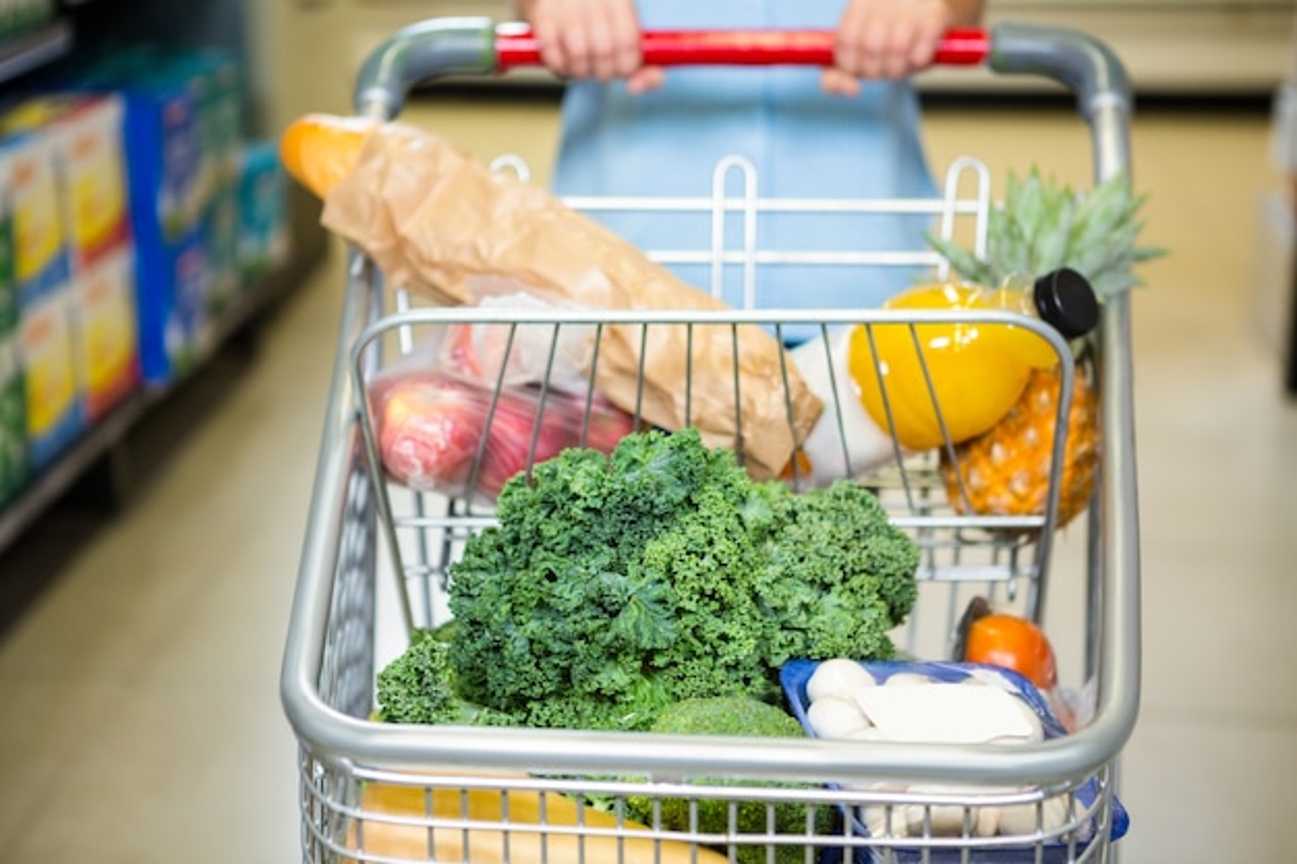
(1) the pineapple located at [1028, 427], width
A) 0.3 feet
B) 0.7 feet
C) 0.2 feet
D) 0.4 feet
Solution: D)
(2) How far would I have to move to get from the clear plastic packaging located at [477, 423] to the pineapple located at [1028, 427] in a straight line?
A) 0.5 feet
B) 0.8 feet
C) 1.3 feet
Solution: C)
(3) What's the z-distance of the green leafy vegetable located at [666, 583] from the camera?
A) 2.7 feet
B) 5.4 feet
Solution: B)
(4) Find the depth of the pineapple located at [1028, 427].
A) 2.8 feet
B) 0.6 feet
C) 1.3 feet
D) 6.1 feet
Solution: D)
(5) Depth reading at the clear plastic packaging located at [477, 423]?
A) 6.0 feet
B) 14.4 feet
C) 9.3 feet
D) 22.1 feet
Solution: A)
